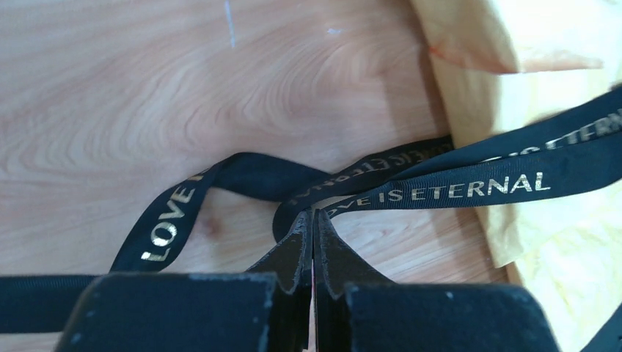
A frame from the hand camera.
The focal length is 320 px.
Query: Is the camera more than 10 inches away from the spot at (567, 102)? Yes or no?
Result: No.
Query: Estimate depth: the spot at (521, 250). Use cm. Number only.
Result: 16
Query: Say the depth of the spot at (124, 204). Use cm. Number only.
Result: 15
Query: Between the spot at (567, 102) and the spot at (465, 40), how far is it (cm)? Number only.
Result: 6
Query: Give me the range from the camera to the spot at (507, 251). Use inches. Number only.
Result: 6
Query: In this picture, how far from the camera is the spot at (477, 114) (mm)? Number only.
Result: 160
